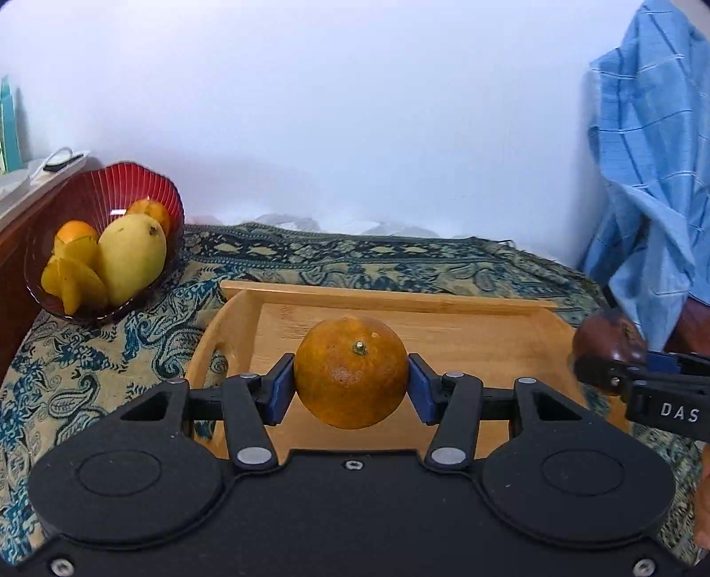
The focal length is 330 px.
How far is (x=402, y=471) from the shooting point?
0.186ft

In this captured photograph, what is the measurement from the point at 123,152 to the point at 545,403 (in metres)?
0.612

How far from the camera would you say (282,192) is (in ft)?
1.665

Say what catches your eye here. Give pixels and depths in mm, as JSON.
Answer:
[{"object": "wooden tray", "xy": [466, 320], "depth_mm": 330}]

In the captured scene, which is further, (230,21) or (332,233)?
(332,233)

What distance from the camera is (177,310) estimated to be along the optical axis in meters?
0.294

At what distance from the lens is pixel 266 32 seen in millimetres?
357

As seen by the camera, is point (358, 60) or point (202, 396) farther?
point (358, 60)

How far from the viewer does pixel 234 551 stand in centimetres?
3.5

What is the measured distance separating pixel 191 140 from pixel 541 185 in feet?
2.012

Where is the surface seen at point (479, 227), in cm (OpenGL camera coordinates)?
(23.3, 9.8, -57.8)

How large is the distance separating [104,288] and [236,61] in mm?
351

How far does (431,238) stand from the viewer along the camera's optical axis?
561 mm

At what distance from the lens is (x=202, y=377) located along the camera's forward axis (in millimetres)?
207

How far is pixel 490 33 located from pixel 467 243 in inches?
13.91

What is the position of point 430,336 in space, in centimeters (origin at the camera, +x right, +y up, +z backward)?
(7.4, -5.3, -30.7)

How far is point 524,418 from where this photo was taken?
70 millimetres

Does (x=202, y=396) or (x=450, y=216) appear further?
(x=450, y=216)
